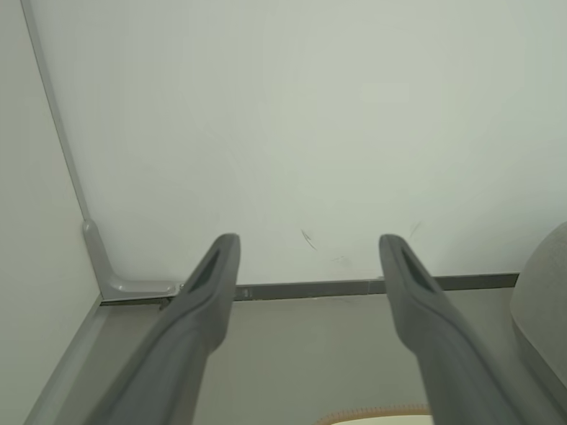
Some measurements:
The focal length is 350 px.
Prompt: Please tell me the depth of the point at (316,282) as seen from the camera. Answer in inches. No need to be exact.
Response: about 37 inches

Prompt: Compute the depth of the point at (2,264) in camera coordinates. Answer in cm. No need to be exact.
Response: about 58 centimetres

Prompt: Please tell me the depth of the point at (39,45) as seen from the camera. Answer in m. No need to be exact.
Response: about 0.67 metres

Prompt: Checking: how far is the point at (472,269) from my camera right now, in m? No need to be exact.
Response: about 0.92 metres

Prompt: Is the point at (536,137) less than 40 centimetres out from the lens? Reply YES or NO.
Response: NO

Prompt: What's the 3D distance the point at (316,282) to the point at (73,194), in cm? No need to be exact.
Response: about 60 centimetres

